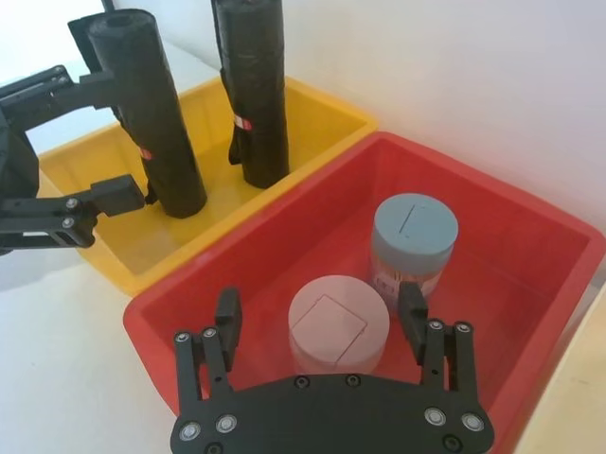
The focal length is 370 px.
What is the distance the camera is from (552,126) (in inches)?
10.32

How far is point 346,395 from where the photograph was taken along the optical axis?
0.360 feet

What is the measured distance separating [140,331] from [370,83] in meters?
0.29

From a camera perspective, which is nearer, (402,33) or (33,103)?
(33,103)

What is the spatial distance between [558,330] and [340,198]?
0.548 ft

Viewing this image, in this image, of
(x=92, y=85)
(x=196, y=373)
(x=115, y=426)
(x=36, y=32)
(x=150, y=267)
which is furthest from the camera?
(x=36, y=32)

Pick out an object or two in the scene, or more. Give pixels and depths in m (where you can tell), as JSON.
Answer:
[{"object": "pink-lidded jar", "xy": [337, 321], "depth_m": 0.176}, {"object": "red-and-white band", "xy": [146, 152]}]

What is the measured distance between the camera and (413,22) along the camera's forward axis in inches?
11.65

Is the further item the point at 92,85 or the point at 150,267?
the point at 150,267

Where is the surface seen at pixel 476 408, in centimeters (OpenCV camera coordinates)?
(5.1, 5.4, 11.0)

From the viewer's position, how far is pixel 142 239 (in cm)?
32.0

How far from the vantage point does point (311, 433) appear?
0.330 feet

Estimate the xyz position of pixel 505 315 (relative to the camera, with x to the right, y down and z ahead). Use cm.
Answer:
(14.2, 6.3, 26.2)

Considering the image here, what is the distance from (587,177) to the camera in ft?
0.86

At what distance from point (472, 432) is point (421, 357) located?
0.04 meters

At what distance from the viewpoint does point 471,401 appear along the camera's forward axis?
0.367 ft

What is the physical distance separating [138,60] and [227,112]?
0.571 ft

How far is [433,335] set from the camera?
0.14 m
